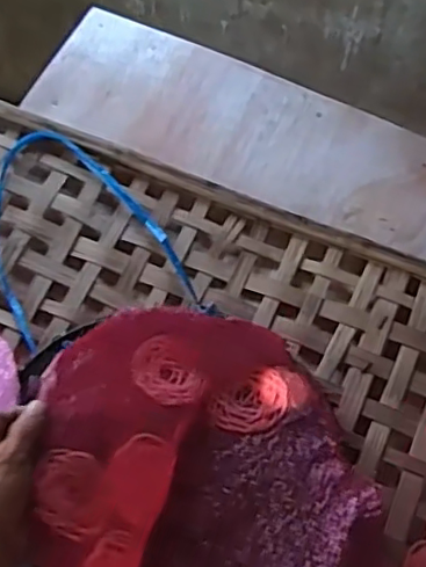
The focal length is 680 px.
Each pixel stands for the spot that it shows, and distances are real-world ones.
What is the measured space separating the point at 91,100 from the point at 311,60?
2.027 ft

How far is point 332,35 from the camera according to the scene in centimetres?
127.0

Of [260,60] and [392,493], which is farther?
[260,60]

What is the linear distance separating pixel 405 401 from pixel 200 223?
30.8 centimetres

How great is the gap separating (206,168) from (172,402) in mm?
320

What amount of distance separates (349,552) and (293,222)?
367 mm

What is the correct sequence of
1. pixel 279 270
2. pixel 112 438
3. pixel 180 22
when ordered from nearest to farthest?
pixel 112 438, pixel 279 270, pixel 180 22

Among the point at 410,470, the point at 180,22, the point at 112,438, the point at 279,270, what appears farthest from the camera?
the point at 180,22

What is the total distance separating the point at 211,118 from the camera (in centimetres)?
85.8

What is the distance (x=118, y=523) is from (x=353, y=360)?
29.7 centimetres

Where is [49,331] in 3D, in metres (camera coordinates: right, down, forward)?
(-0.180, 0.053, 0.762)

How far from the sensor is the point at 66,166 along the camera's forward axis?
2.705 ft

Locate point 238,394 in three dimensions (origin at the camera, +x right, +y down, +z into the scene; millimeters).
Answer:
(27, 114, 686)

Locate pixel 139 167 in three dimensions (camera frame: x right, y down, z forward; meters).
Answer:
(-0.086, -0.138, 0.816)

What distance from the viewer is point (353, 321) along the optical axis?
73.6 centimetres

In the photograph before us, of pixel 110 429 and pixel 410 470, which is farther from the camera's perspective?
pixel 410 470

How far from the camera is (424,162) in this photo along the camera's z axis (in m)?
0.817

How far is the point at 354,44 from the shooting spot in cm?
127.9

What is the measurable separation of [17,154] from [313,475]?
50.9 cm

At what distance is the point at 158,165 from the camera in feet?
2.681

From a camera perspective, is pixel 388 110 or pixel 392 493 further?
pixel 388 110

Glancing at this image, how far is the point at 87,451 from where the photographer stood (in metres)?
0.583

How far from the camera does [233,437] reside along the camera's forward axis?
2.185ft
